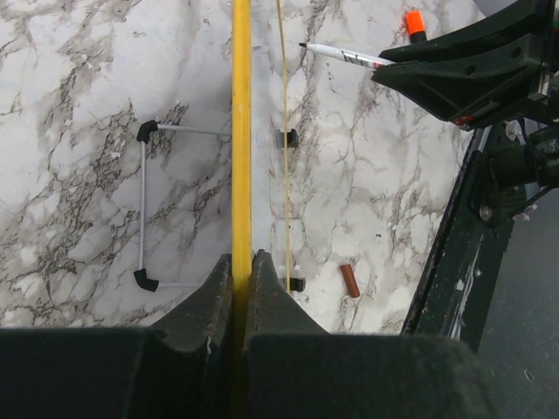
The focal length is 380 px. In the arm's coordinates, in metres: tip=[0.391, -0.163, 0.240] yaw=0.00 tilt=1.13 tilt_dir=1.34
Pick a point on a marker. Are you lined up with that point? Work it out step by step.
Marker: at (359, 58)
Going straight down, the gripper lands at: (147, 279)
Error right in the image ≈ 0.148 m
Error up in the image ≈ 0.189 m
Image right, in the arm's axes = (cos(yaw), sin(yaw)) = (cos(0.00), sin(0.00)) = (1.000, 0.000)
Image up, in the arm's axes = (-sin(yaw), cos(yaw)) = (0.000, 1.000)
Move = error right × image right + error up × image up = 0.148 × (1.000, 0.000) + 0.189 × (0.000, 1.000) = (0.148, 0.189) m
New position = tip + move = (0.391, -0.163) + (0.148, 0.189) = (0.539, 0.026) m
Length of the move = √(0.148² + 0.189²) = 0.240 m
Lined up (within 0.02 m)? 0.240 ≥ 0.02, so no
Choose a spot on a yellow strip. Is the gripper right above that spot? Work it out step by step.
Yellow strip: at (240, 22)
Going straight down, the gripper lands at: (147, 279)
Error right in the image ≈ -0.016 m, after correcting for the viewing angle (in raw pixels, the point is right of the landing spot)
Error up in the image ≈ 0.079 m
Image right, in the arm's axes = (cos(yaw), sin(yaw)) = (cos(0.00), sin(0.00)) = (1.000, 0.000)
Image up, in the arm's axes = (-sin(yaw), cos(yaw)) = (0.000, 1.000)
Move = error right × image right + error up × image up = -0.016 × (1.000, 0.000) + 0.079 × (0.000, 1.000) = (-0.016, 0.079) m
New position = tip + move = (0.391, -0.163) + (-0.016, 0.079) = (0.375, -0.084) m
Length of the move = √((-0.016)² + 0.079²) = 0.081 m
Lined up (within 0.02 m)? 0.081 ≥ 0.02, so no
